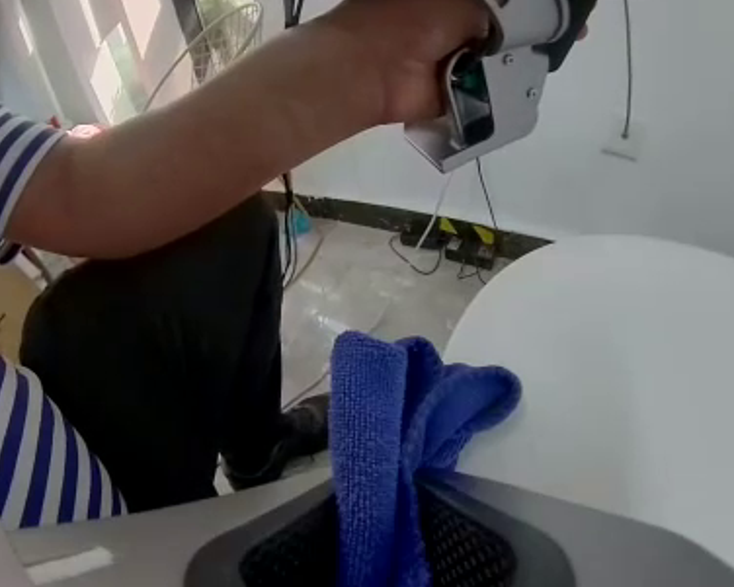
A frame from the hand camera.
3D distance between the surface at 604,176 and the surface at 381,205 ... 64.0 cm
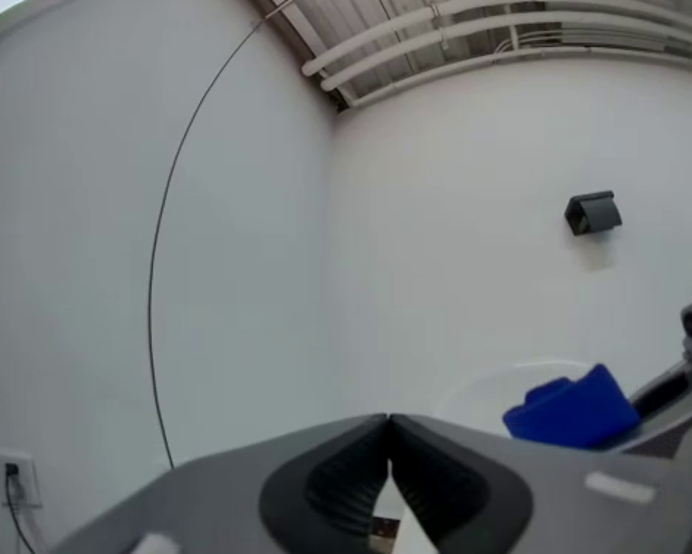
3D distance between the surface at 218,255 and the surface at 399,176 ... 89.7 cm
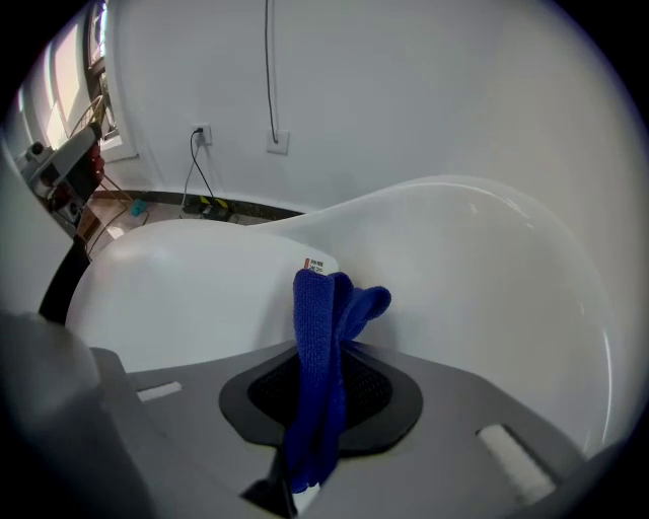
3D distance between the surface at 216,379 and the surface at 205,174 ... 89.5 cm
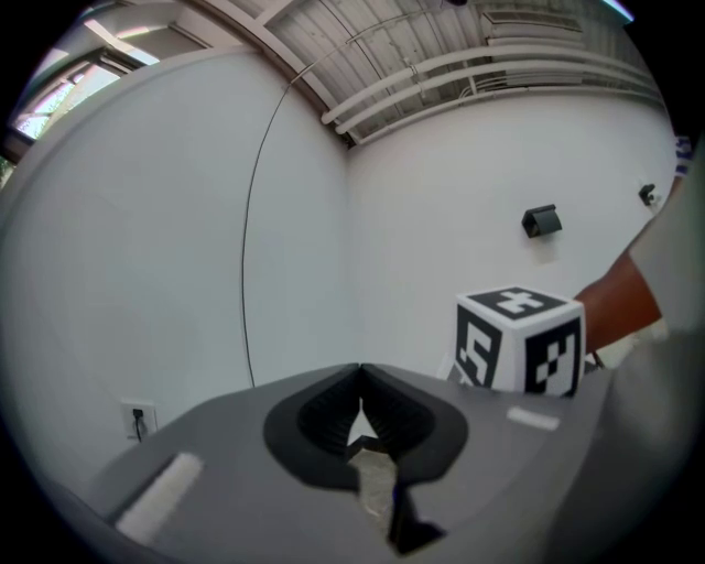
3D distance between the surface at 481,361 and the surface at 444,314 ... 81.0 cm
